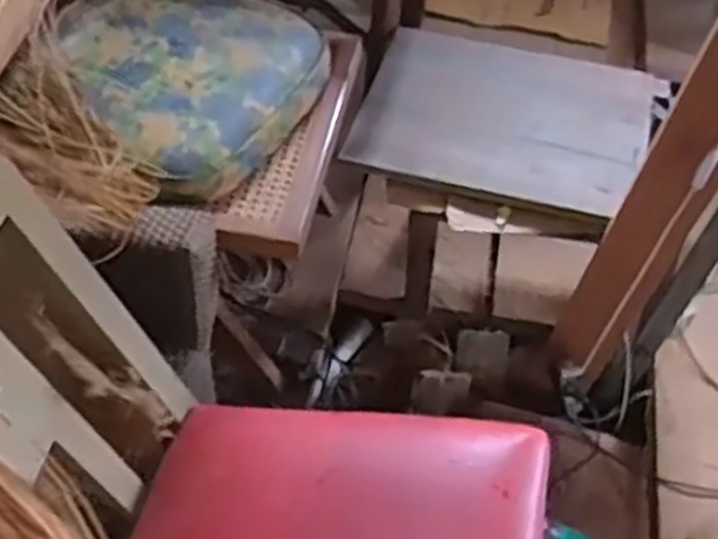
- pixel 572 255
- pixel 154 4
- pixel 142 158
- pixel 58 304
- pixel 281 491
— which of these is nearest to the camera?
pixel 58 304

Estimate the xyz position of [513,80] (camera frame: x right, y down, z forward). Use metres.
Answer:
(0.267, -0.326, 1.535)

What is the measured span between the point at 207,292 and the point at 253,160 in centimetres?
21.5

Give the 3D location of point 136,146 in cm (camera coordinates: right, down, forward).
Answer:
(-30.4, -16.9, 122.2)

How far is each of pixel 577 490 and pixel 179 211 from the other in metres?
0.821

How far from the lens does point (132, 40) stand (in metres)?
1.362

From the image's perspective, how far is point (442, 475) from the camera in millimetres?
1005

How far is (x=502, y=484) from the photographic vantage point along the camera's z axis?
1009 millimetres

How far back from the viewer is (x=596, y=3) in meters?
2.289

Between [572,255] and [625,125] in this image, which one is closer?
[625,125]

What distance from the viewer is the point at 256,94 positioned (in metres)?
1.332

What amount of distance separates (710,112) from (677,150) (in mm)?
77

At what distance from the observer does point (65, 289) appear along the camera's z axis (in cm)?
90.9

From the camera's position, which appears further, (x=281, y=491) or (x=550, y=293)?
(x=550, y=293)

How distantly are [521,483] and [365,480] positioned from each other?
0.183 meters

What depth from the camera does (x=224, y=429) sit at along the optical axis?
1.069 m

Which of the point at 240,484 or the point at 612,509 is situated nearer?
the point at 240,484

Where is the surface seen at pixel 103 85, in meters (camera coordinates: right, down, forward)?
(-0.369, -0.266, 1.293)

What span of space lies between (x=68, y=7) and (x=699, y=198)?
38.73 inches

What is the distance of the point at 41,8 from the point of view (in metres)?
1.339

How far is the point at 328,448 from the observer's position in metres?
1.033

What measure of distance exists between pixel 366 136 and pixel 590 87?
0.411 meters

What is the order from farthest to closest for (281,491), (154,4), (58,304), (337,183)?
(337,183) → (154,4) → (281,491) → (58,304)
